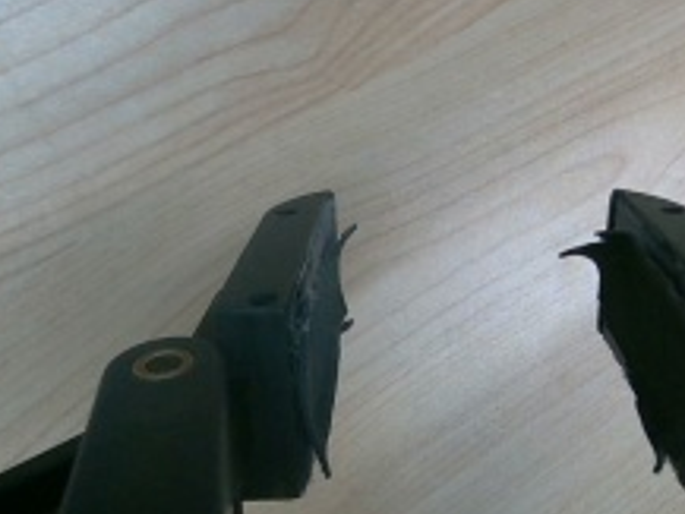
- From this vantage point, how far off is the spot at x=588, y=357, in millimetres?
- about 167 millimetres
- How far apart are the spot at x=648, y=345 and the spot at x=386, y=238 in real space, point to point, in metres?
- about 0.078 metres
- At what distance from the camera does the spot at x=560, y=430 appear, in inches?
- about 6.5 inches
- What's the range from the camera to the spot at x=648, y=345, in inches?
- about 3.6 inches
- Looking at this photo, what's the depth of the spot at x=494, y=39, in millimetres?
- about 164 millimetres
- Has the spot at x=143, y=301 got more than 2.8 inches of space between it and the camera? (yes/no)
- yes
